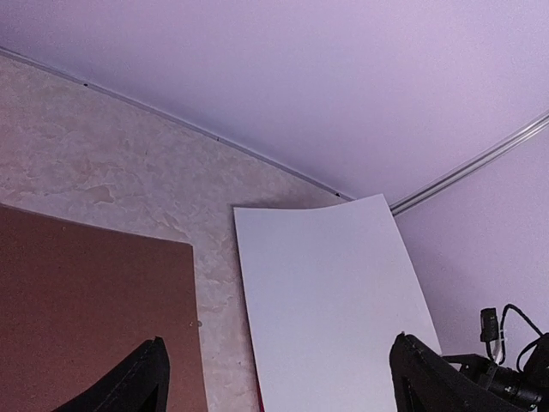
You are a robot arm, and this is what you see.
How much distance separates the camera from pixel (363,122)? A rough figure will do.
0.62m
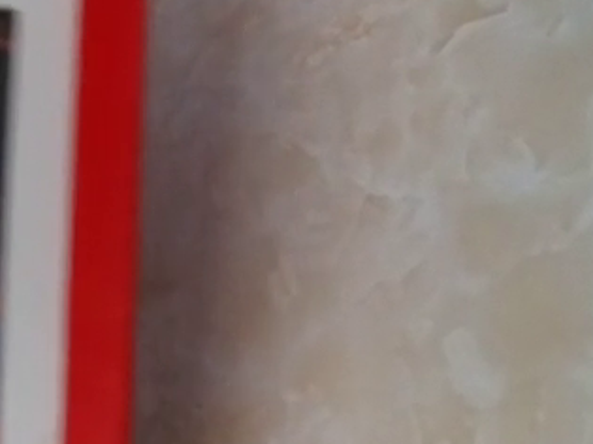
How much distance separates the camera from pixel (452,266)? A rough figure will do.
0.29m
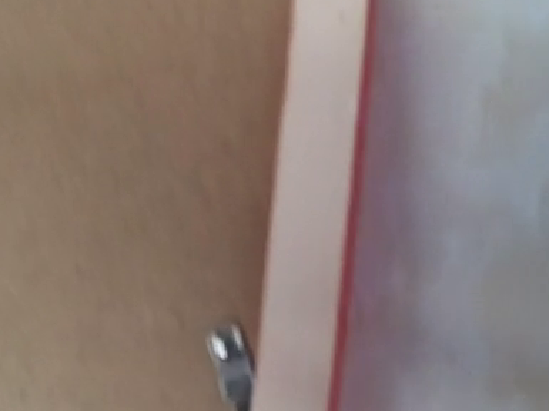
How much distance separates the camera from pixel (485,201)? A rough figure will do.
0.16m
